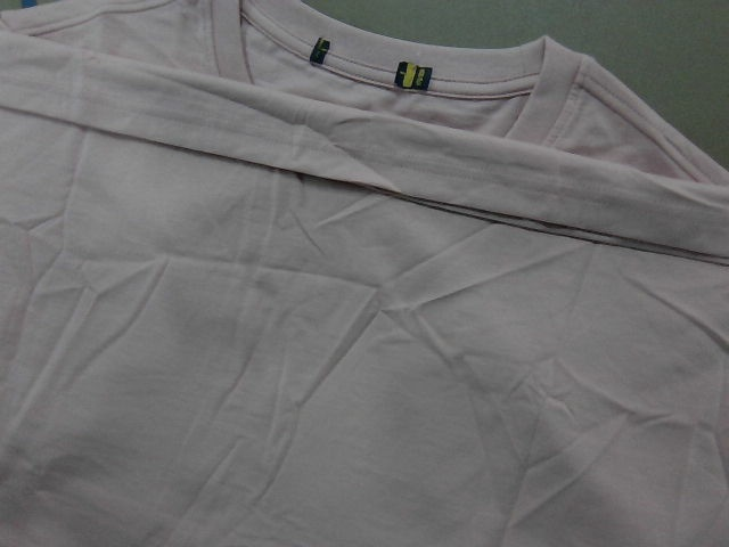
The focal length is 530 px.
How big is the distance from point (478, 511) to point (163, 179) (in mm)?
237

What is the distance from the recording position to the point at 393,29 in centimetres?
26.3

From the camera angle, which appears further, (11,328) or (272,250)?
(11,328)

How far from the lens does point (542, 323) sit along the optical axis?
9.92 inches

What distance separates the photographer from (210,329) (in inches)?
11.12

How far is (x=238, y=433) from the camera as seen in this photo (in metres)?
0.28

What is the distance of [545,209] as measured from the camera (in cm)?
25.1

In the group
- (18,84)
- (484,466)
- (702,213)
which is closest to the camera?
(702,213)

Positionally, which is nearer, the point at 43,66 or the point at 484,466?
the point at 484,466

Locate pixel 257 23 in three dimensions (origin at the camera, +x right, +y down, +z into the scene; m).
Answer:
(-0.056, -0.130, 0.275)

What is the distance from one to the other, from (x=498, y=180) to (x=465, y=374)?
9.6 centimetres

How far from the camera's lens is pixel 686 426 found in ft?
0.79

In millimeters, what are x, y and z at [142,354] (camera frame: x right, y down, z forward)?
(-123, 46, 290)

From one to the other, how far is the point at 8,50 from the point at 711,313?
0.40 m

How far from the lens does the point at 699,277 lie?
0.24 metres

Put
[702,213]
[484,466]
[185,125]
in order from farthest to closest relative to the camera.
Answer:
1. [185,125]
2. [484,466]
3. [702,213]

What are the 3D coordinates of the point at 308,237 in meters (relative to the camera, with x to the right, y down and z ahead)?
(-0.030, -0.018, 0.272)

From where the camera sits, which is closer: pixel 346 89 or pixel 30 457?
pixel 346 89

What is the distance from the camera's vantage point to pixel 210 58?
0.910 feet

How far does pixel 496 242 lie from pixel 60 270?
0.790 ft

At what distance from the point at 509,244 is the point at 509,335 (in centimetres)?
4.4

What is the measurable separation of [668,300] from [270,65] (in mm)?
226

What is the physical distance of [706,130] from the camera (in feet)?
0.78
